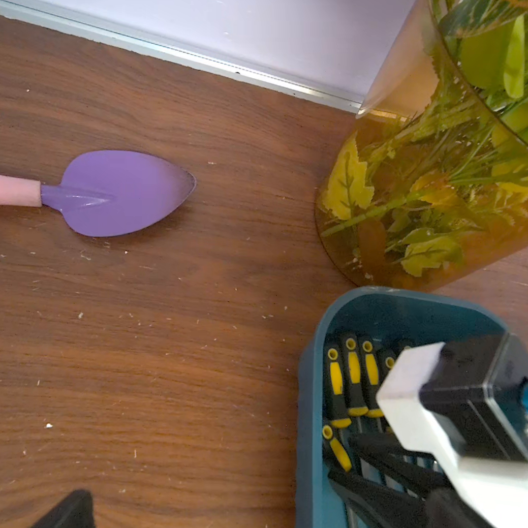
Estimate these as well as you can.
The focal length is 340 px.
Should the jaws be shifted right to match up with the purple trowel located at (118, 189)? Answer: Nope
Please report the distance between the lens and the purple trowel located at (118, 189). Answer: Approx. 27.9 cm
How much higher or lower than the tool line is the purple trowel located at (118, 189), as seen by the wrist camera? Answer: Up: 3.8 cm
